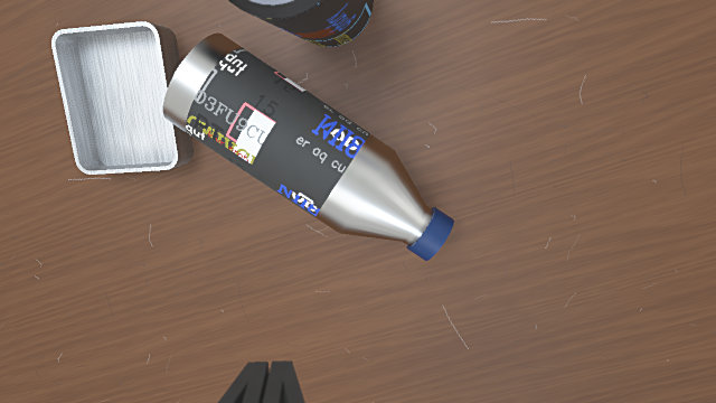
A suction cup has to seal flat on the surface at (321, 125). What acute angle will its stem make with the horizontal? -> About 44°
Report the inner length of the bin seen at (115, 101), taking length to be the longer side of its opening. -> About 3.3 inches
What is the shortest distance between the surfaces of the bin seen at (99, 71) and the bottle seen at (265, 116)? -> About 0.2 inches
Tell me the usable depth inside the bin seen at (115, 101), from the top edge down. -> About 0.8 inches
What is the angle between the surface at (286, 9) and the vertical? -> About 45°
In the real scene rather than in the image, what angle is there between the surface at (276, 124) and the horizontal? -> About 19°
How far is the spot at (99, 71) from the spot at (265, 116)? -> About 5.5 inches
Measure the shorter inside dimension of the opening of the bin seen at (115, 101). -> About 2.5 inches
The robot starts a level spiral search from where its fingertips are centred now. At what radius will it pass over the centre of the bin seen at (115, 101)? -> About 6.2 inches
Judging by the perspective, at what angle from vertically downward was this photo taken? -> About 14°
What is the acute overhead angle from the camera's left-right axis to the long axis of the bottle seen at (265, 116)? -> About 33°
